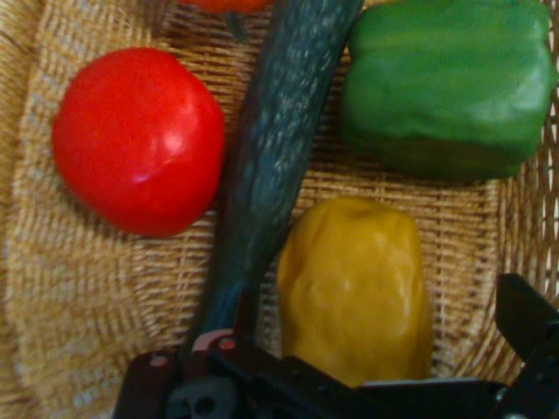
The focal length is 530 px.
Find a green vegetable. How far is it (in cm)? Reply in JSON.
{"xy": [301, 51], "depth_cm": 21.1}
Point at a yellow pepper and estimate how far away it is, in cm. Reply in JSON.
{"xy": [355, 313], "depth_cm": 18.8}
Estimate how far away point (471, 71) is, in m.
0.190
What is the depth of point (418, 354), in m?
0.187
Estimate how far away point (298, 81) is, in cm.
21.2
